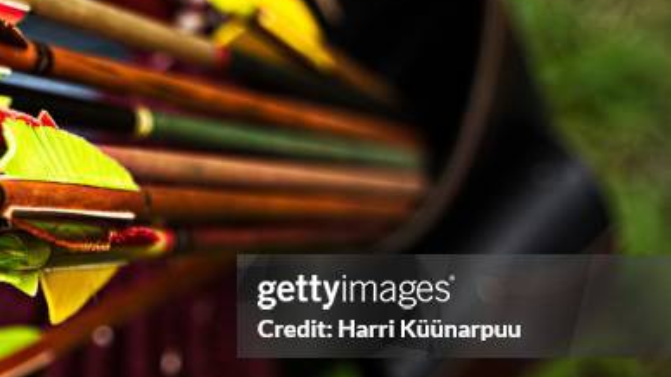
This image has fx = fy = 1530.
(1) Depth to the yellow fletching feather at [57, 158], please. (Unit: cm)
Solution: ~43.8 centimeters.
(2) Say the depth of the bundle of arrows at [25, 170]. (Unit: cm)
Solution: ~43.1 centimeters.
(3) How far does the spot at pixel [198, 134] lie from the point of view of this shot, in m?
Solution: ~0.588 meters.
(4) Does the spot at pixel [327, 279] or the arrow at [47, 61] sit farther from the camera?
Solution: The spot at pixel [327, 279].
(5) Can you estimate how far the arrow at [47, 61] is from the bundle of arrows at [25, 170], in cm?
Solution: ~6.2 centimeters.
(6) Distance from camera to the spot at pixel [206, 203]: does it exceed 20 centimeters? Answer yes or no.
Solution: Yes.
